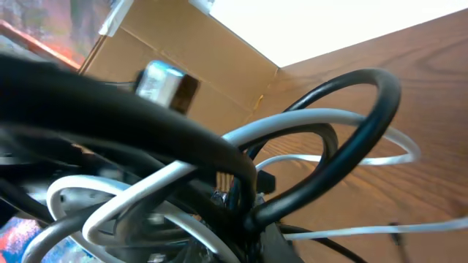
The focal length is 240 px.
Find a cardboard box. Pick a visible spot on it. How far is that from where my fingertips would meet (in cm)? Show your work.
Where the fingertips would meet: pixel (231, 217), depth ~ 9.5 cm
Cardboard box: pixel (166, 32), depth ~ 84.9 cm
Forward = object depth - fingertip depth = 84.9 - 9.5 = 75.4 cm
Right of the fingertips ~ -23.4 cm
Down from the fingertips ~ -38.6 cm
Straight-line distance = sqrt(forward**2 + right**2 + down**2) = sqrt(75.4**2 + (-23.4)**2 + (-38.6)**2) = 87.9 cm
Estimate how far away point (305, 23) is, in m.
0.645
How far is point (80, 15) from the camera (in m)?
0.775
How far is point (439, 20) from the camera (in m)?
0.419
